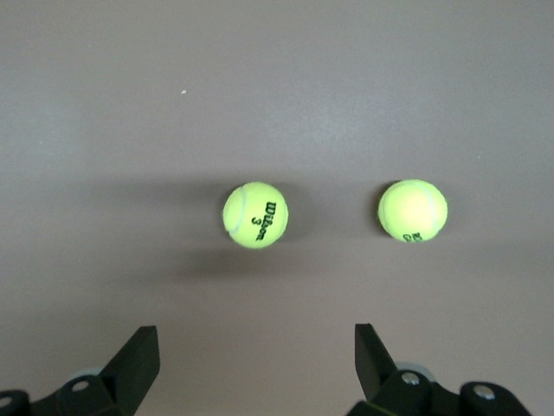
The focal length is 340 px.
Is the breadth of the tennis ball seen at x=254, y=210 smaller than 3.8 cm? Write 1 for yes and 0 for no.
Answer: 0
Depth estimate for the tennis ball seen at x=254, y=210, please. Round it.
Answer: It's about 33 cm away.
